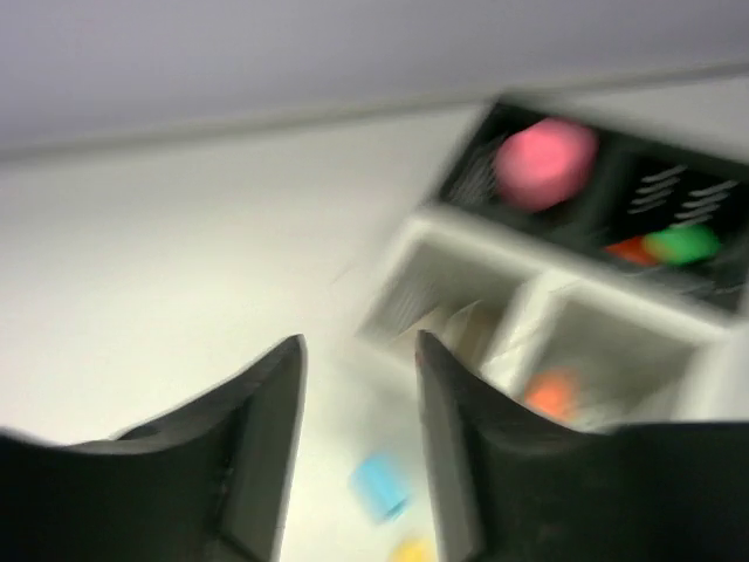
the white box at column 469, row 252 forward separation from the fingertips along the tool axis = 12 centimeters.
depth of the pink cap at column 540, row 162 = 27 centimeters.
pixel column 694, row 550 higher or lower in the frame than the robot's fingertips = Lower.
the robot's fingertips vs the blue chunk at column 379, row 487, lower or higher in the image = Higher.
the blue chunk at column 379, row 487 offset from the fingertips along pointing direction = 2 centimeters.
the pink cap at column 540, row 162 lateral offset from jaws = Right: 10 centimeters.
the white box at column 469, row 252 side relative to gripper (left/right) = Right.
